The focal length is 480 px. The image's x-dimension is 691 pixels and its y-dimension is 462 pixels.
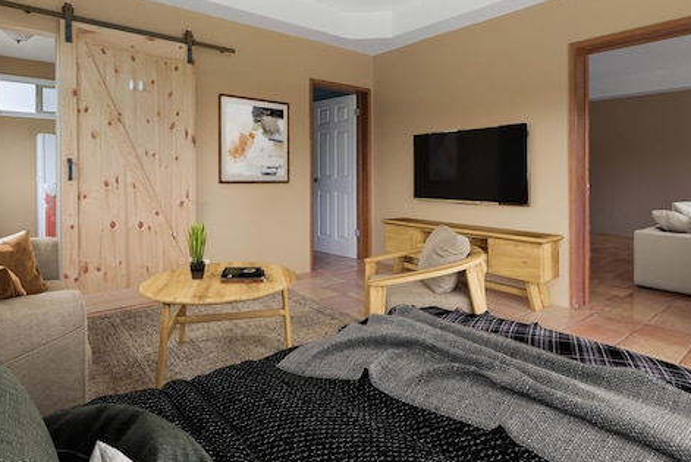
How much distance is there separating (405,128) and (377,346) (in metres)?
4.50

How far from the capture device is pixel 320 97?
717 centimetres

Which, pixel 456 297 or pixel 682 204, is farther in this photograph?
pixel 682 204

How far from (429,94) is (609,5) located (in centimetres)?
193

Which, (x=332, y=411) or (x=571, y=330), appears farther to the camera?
(x=571, y=330)

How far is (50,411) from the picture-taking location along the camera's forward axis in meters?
1.79

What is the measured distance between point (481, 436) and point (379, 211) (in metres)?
5.09

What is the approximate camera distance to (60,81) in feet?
12.4

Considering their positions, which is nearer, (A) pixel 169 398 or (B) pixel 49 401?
(A) pixel 169 398

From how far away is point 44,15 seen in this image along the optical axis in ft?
12.3

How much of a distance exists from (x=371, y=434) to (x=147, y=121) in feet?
13.0

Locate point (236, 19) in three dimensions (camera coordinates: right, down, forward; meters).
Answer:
(-1.06, -2.06, 4.72)

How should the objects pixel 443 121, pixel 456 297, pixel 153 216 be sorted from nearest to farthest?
pixel 456 297, pixel 153 216, pixel 443 121

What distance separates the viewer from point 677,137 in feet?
27.3

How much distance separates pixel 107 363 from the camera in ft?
9.26

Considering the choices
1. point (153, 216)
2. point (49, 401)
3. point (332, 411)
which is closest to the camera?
point (332, 411)

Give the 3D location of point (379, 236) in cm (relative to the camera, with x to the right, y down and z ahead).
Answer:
(43, 8, 607)

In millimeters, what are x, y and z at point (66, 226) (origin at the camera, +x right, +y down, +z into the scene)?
(-2261, -34, 3880)

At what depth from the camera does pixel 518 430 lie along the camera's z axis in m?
1.00

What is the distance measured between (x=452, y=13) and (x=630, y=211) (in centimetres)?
620

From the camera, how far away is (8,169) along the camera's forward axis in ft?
19.8

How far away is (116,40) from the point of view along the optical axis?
4024mm

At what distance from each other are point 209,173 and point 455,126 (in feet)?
8.49
